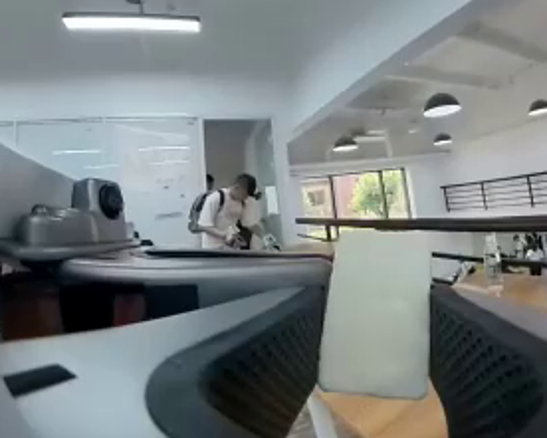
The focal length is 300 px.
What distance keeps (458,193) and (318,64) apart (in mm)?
5741

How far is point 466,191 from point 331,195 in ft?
11.183

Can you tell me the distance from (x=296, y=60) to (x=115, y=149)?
2280mm

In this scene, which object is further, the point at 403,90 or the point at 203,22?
the point at 403,90

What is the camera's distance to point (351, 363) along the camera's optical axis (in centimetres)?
9.7

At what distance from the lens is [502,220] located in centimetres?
118.2

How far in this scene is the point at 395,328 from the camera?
3.57 inches

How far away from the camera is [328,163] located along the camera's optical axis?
20.295ft

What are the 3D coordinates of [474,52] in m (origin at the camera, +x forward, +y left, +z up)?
(3.747, -3.294, 2.782)

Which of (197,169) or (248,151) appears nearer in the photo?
(197,169)

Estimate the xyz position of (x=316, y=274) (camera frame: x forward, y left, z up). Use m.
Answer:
(0.130, -0.017, -0.024)

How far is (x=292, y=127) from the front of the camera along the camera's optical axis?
3.622 meters

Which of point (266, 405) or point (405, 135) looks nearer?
point (266, 405)

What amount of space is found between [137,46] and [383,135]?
5.060m

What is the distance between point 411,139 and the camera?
20.681 ft

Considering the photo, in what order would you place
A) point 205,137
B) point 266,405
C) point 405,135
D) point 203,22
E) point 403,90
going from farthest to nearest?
point 405,135
point 403,90
point 205,137
point 203,22
point 266,405

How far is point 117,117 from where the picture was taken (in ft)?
10.822

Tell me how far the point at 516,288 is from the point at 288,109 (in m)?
3.334

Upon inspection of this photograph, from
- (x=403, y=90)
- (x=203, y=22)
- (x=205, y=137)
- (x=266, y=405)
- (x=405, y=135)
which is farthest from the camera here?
(x=405, y=135)

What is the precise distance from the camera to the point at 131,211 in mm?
3384

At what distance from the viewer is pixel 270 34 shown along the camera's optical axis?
11.661 ft

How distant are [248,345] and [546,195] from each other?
22.596 feet

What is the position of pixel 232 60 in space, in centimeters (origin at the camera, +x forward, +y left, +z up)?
(350.1, 59.6, 190.5)
